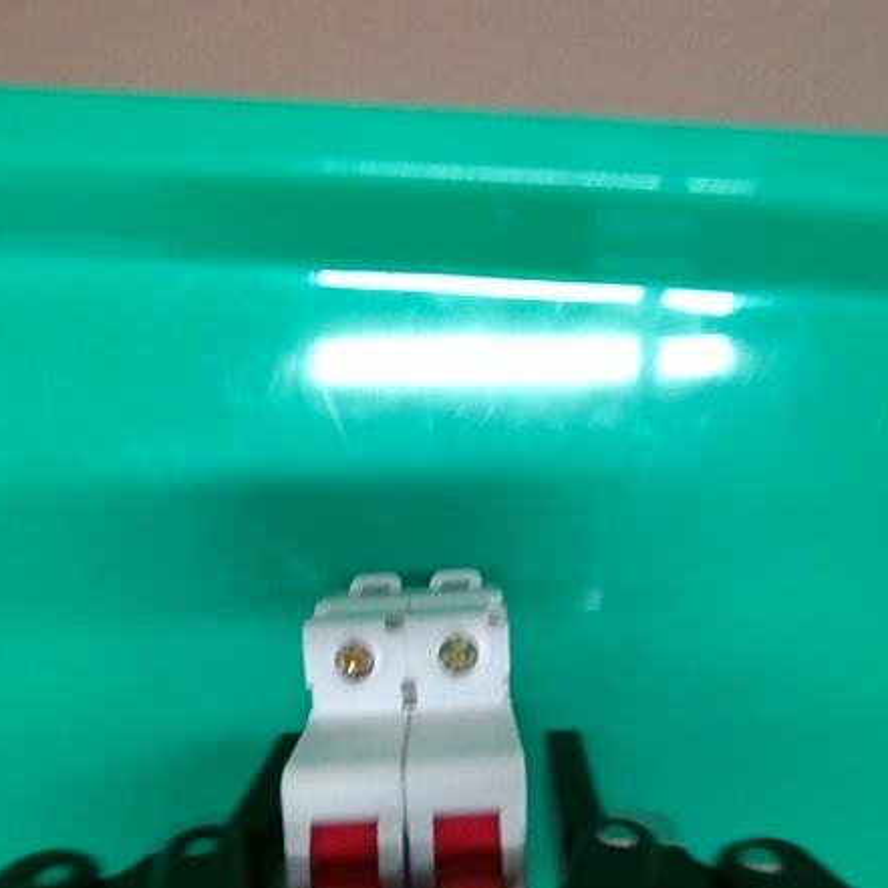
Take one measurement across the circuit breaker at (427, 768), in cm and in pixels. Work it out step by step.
Real size ≈ 3.6 cm
Edge pixels: (284, 768), (524, 768)
Size in the image = 524 − 284 = 240 px
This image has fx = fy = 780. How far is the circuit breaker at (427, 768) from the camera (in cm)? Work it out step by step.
Depth = focal length × real size ÷ size in the image = 780 × 3.6 ÷ 240 = 11.7 cm
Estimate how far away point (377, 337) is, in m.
0.172
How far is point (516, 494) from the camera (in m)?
0.175
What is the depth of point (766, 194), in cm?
14.9
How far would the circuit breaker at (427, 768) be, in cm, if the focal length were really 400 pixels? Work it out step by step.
Depth = focal length × real size ÷ size in the image = 400 × 3.6 ÷ 240 = 6.0 cm
